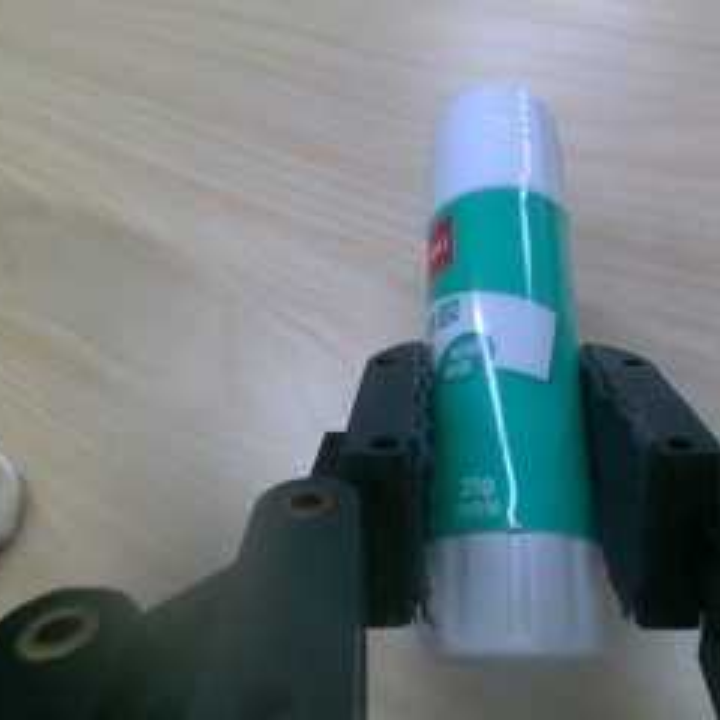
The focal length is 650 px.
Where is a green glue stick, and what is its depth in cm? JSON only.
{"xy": [511, 547], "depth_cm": 8.4}
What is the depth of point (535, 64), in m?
0.214
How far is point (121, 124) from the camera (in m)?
0.233
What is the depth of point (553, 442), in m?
0.092
